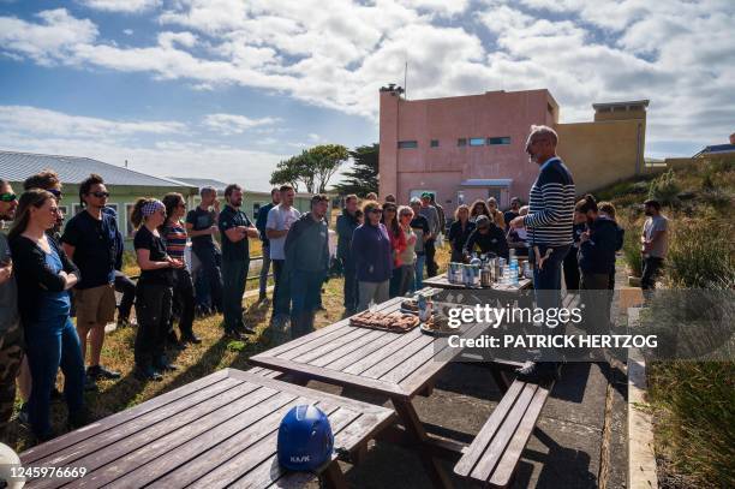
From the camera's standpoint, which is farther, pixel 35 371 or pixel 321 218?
pixel 321 218

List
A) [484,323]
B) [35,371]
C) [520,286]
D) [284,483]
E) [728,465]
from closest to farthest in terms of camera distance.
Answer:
[284,483] → [728,465] → [35,371] → [484,323] → [520,286]

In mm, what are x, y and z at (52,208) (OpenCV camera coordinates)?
(-2245, -257, 3137)

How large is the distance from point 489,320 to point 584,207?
123 inches

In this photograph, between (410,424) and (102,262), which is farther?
(102,262)

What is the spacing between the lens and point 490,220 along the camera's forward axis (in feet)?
21.6

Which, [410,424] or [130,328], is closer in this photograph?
[410,424]

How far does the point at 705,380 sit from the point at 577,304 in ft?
9.38

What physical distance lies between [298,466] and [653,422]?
3.02m

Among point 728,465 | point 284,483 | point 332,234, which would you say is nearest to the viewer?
point 284,483

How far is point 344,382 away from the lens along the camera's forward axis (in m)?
2.60

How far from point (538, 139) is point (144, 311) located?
3880 mm

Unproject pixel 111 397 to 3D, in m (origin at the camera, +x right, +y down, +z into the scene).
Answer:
(-2.32, 1.38, 3.98)

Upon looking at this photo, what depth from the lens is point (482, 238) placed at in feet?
21.4

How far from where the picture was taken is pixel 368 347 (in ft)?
10.5

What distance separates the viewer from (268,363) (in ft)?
9.45

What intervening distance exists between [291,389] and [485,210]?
5974 millimetres

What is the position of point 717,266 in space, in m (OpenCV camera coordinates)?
(4.03, 0.25, 5.07)

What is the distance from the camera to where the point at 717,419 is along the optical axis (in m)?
2.59

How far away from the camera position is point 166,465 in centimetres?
175

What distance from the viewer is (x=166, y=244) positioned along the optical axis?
198 inches

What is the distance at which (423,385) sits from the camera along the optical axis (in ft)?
8.57

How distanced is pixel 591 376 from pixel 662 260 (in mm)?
3066
